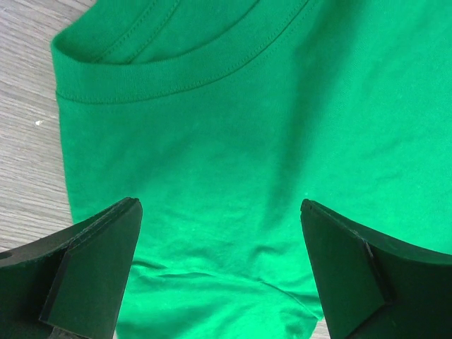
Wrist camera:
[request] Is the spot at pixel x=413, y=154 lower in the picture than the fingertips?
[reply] No.
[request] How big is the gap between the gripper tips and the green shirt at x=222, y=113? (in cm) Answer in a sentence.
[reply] The distance separating the green shirt at x=222, y=113 from the fingertips is 5.1 centimeters.
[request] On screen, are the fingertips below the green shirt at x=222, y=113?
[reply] Yes.
